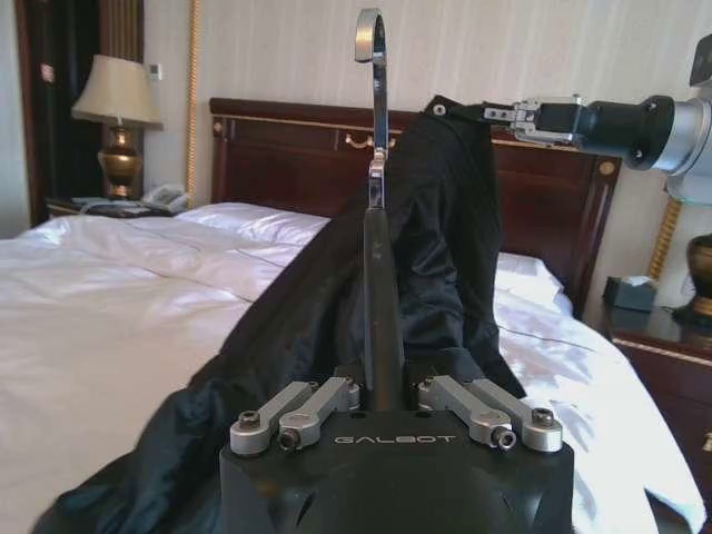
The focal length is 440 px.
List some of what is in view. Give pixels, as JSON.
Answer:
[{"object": "hanger", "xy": [375, 268]}]

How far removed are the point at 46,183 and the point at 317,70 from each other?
7.877 feet

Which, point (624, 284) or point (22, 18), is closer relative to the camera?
point (624, 284)

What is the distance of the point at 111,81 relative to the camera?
2.21 meters

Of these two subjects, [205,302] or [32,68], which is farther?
[32,68]

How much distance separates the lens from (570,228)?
1.70 meters

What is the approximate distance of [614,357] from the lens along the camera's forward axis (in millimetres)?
928

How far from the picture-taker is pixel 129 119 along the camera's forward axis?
226.8cm

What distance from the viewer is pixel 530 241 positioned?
177.6cm

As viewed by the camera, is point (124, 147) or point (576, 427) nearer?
point (576, 427)

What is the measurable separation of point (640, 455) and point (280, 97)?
206.8cm

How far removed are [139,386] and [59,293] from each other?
50.9 cm

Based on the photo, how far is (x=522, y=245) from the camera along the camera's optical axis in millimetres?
1790

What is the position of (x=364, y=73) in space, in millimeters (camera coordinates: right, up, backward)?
(24, 919, -2011)

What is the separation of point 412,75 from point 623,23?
798 mm

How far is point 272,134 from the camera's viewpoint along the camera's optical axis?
2186 millimetres

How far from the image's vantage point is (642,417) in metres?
0.77

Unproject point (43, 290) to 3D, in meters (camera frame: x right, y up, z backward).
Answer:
(-0.728, -0.040, -1.003)
